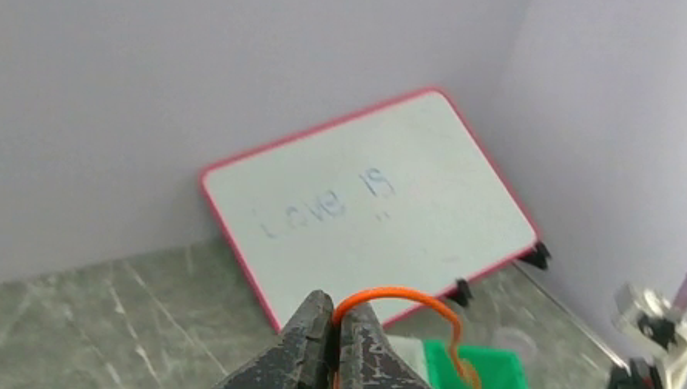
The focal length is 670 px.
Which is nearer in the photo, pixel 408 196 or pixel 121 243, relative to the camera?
pixel 121 243

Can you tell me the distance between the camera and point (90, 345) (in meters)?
0.776

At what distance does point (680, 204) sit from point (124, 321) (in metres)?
0.745

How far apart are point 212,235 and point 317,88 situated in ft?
0.856

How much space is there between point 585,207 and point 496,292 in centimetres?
19.3

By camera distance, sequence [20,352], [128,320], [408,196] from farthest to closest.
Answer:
1. [408,196]
2. [128,320]
3. [20,352]

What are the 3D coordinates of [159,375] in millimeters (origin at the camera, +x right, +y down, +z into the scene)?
(-209, 208, 760)

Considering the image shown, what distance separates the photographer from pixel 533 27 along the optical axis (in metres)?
1.056

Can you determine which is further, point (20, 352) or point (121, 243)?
point (121, 243)

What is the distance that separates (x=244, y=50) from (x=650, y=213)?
60.2 cm

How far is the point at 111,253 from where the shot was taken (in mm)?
899

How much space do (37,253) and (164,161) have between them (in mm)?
192

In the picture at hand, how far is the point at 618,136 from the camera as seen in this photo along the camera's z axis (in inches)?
37.65

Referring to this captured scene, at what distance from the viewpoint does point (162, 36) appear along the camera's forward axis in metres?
0.763

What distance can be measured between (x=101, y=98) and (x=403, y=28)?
0.422 meters

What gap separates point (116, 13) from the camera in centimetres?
72.0

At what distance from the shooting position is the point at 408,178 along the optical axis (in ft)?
3.203

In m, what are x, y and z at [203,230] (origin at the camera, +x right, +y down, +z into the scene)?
(-0.200, 0.053, 0.964)

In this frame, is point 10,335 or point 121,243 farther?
point 121,243

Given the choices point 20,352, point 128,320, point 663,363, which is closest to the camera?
point 663,363

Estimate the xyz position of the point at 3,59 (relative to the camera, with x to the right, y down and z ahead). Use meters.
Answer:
(-0.340, -0.135, 0.686)

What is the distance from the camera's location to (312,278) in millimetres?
872

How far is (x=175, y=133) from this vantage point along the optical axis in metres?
0.847
